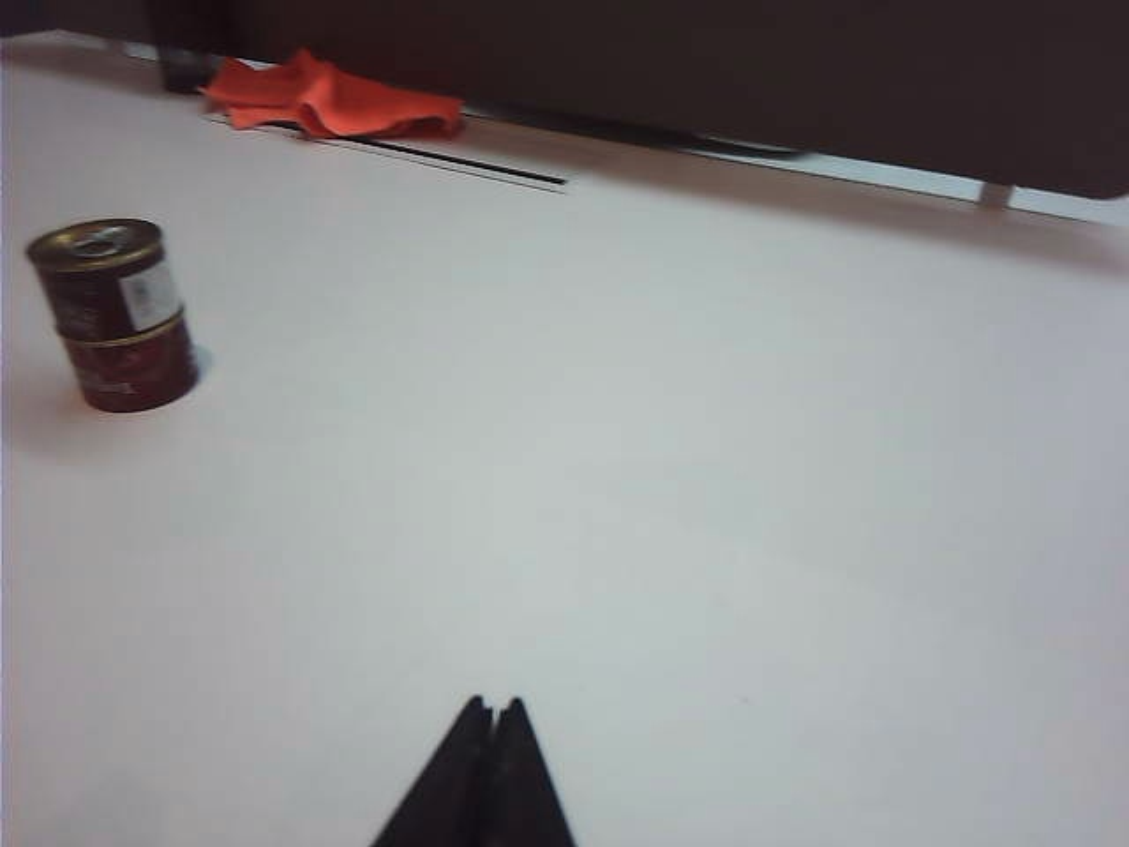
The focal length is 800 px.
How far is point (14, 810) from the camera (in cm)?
21.7
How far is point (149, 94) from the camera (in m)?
0.842
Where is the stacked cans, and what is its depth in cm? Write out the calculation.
Location: (115, 316)
Endpoints: (88, 221), (143, 409)
Size in pixels = sqrt((143 - 88)^2 + (409 - 221)^2) = 196 px
Actual size ≈ 8.7 cm
Depth = focal length * actual size / size in pixels = 800 * 8.7 / 196 = 35.5 cm
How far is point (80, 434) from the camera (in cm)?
35.7
